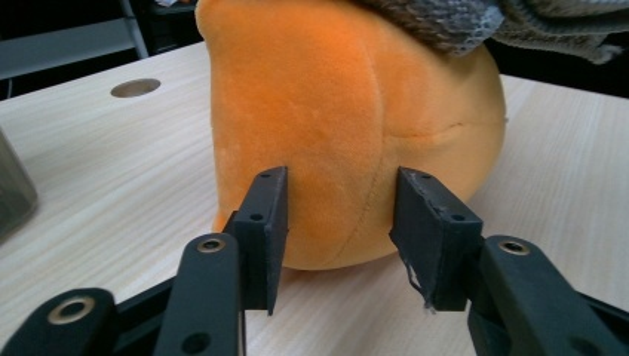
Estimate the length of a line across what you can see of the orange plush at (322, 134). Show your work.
Real size ≈ 12.0 cm
Endpoints: (212, 134), (502, 134)
Size in pixels = 502 - 212 = 290 px
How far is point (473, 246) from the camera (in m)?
0.072
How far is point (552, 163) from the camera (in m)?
0.215
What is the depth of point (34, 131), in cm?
27.1
